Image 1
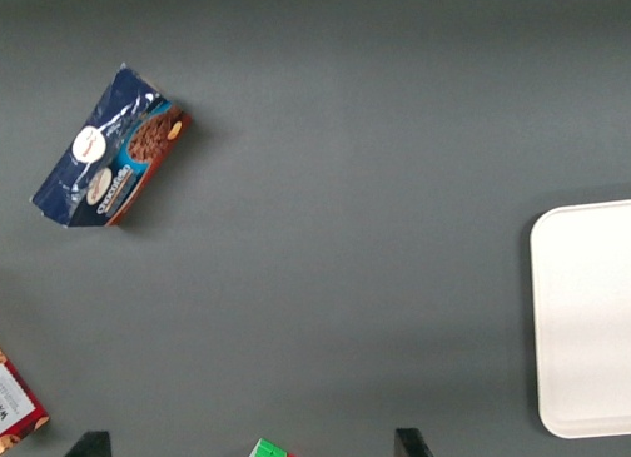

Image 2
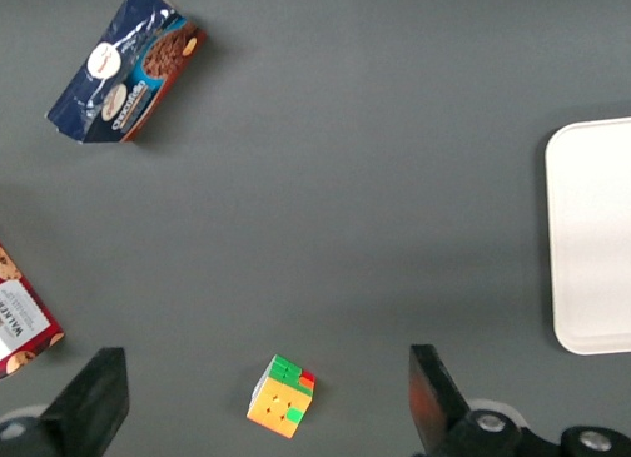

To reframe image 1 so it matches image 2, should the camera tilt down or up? Down
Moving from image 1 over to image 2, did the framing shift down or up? Down
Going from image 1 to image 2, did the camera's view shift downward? Yes
